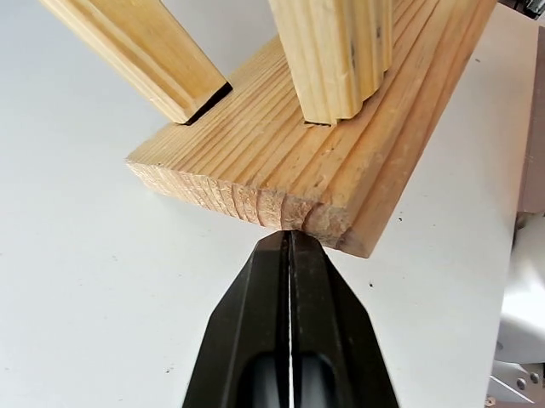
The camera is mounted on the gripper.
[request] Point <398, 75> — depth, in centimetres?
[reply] It's about 10.5 centimetres away.
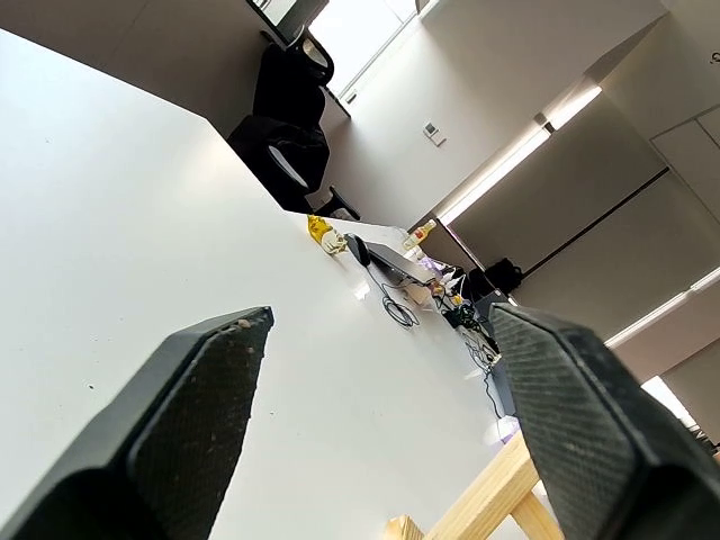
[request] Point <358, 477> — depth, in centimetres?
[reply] It's about 33.9 centimetres away.
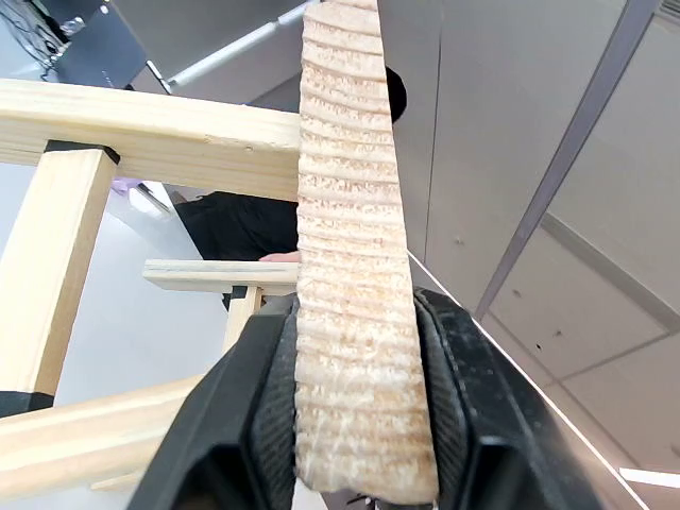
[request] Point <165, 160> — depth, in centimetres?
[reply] It's about 13.2 centimetres away.
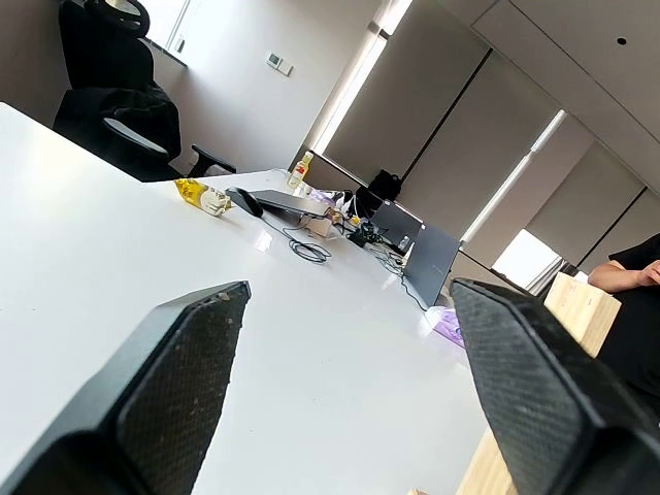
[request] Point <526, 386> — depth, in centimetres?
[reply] It's about 6.2 centimetres away.
